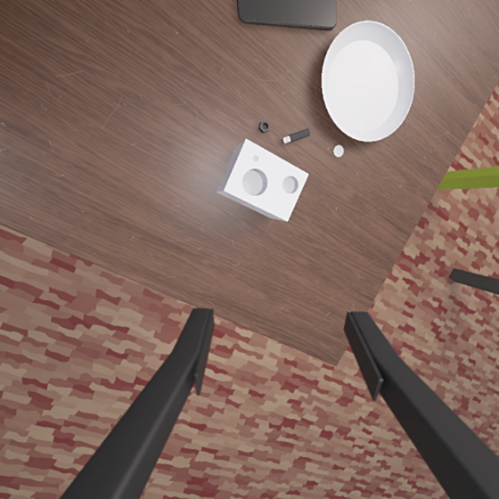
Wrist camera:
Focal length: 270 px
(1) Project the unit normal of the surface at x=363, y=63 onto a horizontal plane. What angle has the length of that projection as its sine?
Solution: 0°
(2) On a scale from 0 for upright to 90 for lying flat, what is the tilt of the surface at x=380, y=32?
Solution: 50°
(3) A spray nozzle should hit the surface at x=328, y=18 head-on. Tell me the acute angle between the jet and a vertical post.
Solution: 0°
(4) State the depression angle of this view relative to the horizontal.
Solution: 71°
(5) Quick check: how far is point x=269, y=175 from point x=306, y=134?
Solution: 0.127 m
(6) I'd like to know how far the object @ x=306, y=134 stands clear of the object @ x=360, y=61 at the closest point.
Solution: 0.040 m
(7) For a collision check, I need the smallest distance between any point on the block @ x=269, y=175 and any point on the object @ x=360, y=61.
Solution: 0.113 m
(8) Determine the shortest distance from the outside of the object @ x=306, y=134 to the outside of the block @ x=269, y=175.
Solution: 0.043 m
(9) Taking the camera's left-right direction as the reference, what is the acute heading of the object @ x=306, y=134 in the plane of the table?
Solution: 20°
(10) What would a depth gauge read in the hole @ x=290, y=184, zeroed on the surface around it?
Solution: 0.013 m
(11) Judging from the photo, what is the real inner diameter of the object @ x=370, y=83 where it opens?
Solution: 0.178 m
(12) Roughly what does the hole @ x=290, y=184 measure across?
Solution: 0.026 m
